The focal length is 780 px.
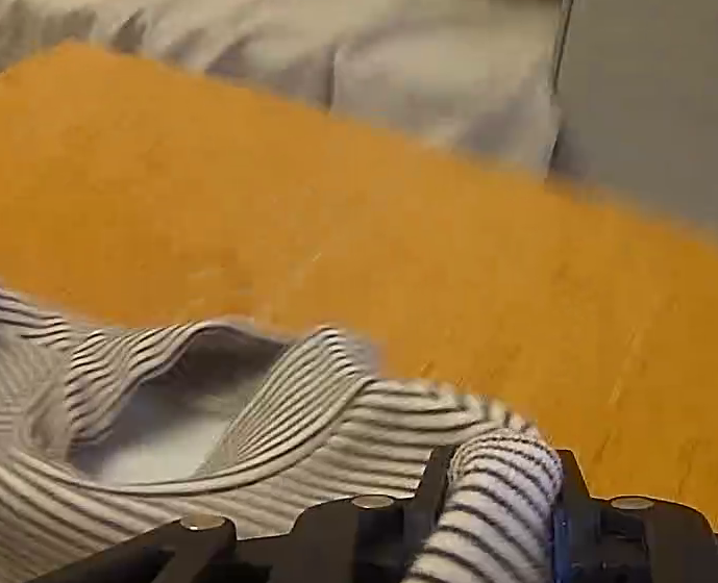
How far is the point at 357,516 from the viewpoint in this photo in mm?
93

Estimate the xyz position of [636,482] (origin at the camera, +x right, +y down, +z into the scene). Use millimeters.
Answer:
(81, 58, 216)

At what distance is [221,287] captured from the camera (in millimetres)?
279

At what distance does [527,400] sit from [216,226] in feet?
0.47

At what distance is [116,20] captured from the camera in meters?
0.75

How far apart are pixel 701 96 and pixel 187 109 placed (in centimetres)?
37.1

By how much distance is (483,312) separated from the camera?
274 mm

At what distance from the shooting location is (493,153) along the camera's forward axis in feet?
2.00

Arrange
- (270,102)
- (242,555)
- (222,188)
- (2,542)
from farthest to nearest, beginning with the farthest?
(270,102), (222,188), (2,542), (242,555)

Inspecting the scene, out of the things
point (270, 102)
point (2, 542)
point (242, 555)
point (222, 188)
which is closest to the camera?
point (242, 555)

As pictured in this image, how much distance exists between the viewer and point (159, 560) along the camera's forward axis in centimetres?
8.6

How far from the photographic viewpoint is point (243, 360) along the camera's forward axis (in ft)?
0.65

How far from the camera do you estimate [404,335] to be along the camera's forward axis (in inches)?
10.36

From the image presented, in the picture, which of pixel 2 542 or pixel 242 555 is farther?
pixel 2 542

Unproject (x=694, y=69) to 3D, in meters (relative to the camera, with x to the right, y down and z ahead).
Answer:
(0.242, -0.165, 0.516)

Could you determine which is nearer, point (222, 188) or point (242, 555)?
point (242, 555)

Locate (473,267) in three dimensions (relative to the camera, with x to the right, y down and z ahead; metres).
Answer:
(0.044, -0.009, 0.294)

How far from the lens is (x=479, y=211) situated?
0.33 meters

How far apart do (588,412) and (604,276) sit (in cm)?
7.5

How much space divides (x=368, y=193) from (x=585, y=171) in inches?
13.02

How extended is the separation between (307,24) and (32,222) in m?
0.45

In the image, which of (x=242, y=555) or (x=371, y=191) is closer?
(x=242, y=555)

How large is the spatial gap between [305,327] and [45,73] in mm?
269
